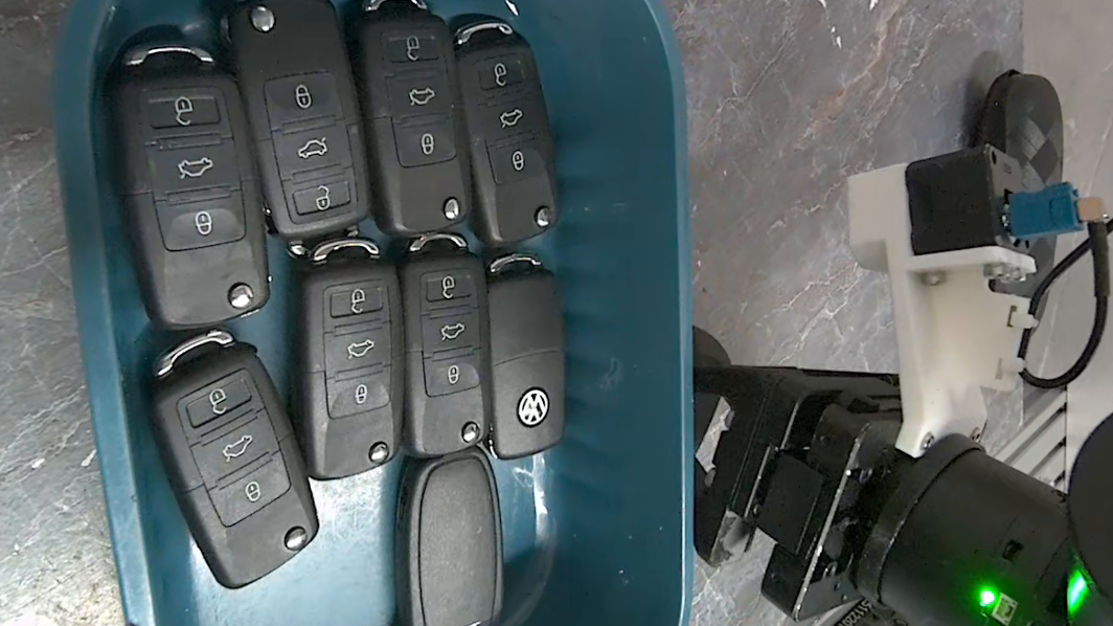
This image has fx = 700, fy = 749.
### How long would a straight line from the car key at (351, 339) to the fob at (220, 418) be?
0.04 m

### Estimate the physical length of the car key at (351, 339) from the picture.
0.07 m

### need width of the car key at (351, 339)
0.03 m

